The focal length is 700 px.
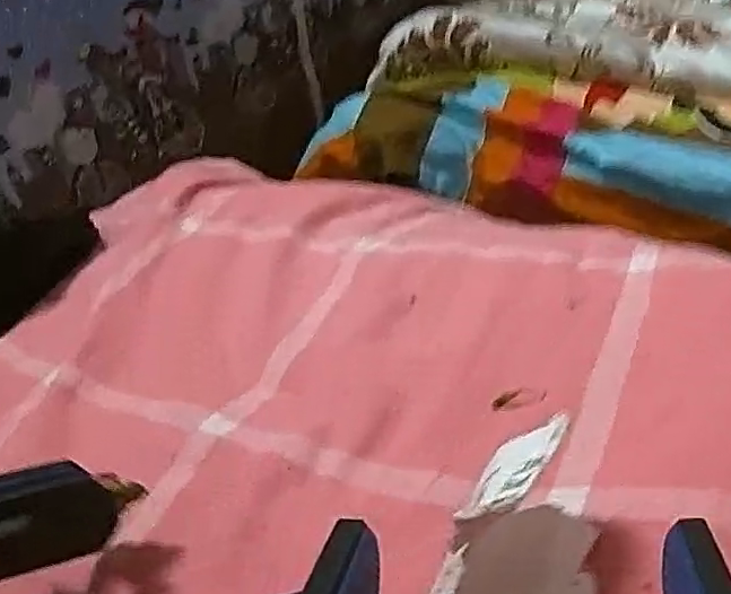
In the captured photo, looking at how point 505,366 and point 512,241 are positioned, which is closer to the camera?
point 505,366

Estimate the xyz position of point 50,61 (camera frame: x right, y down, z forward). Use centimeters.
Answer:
(-44.0, -32.1, 84.1)

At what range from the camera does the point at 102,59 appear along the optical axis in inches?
35.57

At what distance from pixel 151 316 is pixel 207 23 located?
909 millimetres

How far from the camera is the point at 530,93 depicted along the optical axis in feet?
1.936

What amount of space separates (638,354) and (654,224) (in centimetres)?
34.6

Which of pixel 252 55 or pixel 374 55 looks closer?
pixel 252 55

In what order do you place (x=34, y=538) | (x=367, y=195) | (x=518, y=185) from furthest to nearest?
(x=518, y=185) → (x=367, y=195) → (x=34, y=538)

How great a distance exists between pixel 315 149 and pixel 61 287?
36.5 cm

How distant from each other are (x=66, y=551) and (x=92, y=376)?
113 mm

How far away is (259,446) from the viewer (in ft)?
0.614

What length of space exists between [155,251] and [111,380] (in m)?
0.085

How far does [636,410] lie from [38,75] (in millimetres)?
909

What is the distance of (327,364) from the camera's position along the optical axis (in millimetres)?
211

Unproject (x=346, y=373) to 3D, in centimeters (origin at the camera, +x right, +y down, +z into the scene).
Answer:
(-0.6, 2.2, 20.5)

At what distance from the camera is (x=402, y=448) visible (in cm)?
17.1

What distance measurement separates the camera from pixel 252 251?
28.9 cm

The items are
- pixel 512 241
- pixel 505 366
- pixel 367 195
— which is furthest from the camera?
pixel 367 195

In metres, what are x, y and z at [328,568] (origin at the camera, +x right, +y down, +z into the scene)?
(-0.007, 0.041, 0.100)

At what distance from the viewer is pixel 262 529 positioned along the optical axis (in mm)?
160

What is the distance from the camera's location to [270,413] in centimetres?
19.8

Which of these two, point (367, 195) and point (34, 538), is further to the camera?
point (367, 195)

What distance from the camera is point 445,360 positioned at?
0.196 meters
